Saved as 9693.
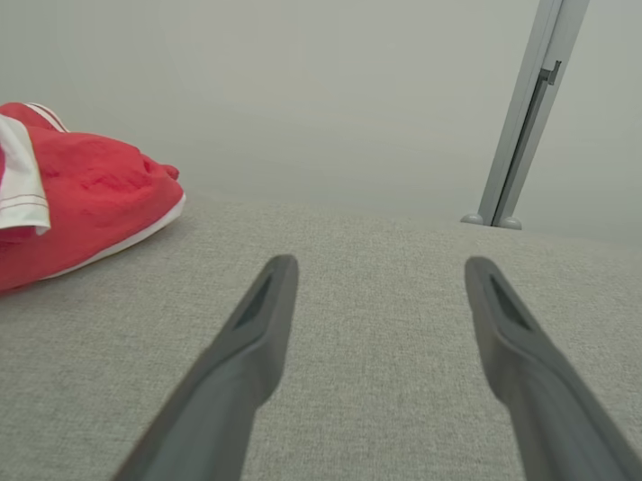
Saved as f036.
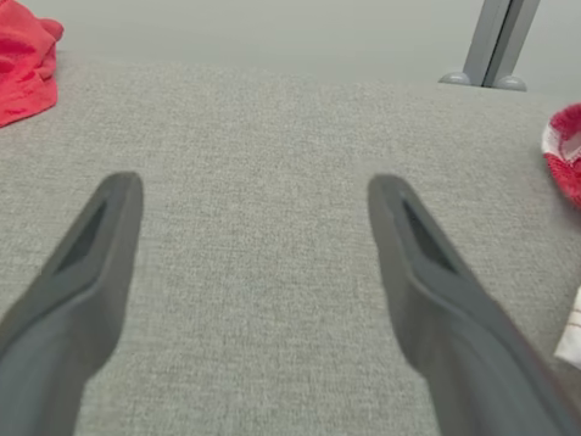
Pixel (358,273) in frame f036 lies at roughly 255 mm from the camera.
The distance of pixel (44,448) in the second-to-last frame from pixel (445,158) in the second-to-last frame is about 613 mm.
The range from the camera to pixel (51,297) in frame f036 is 80 mm.
